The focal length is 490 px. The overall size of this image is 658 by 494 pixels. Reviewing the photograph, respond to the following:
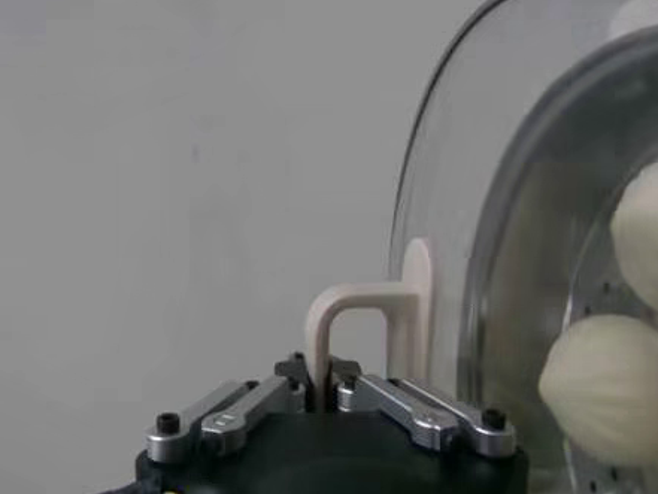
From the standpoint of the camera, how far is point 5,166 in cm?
51.0

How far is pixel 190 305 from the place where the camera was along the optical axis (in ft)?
1.712

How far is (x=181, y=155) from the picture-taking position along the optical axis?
1.692ft

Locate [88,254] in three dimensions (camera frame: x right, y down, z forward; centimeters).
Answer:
(-26.4, 0.8, 51.7)

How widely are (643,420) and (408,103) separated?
36.8cm

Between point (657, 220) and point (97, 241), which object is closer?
point (657, 220)

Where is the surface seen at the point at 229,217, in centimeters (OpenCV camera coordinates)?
(-10.8, -3.2, 51.9)

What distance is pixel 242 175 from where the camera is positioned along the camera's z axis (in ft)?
1.698

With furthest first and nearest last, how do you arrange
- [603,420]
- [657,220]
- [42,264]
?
1. [42,264]
2. [603,420]
3. [657,220]

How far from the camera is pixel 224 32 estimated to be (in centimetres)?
51.0

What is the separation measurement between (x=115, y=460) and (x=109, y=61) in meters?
0.439

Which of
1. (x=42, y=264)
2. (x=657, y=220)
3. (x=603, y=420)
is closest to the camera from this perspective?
(x=657, y=220)

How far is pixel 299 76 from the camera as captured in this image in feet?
1.686

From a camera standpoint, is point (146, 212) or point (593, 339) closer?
point (593, 339)

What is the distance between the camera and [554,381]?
0.275 metres

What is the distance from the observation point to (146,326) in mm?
521

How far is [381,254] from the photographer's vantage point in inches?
20.76

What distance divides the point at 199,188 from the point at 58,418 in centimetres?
30.3

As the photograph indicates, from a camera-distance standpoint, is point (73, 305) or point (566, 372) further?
point (73, 305)

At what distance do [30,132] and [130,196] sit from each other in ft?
0.432

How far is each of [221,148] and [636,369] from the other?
0.410m

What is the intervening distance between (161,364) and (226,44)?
1.153 feet

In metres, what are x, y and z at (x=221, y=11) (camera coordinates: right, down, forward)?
(-0.114, -0.248, 0.509)
